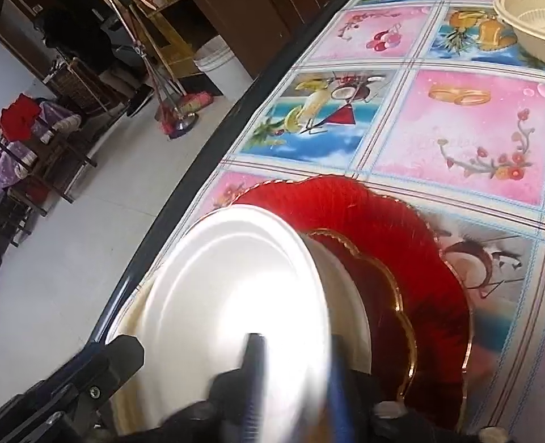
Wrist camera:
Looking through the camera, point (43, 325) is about 77 inches away.
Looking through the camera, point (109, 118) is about 133 inches away.
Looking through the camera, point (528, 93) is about 8 inches away.
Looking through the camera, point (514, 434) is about 5 inches away.
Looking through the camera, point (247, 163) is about 13 inches away.
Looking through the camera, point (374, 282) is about 6 inches away.
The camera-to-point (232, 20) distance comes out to 58 inches.
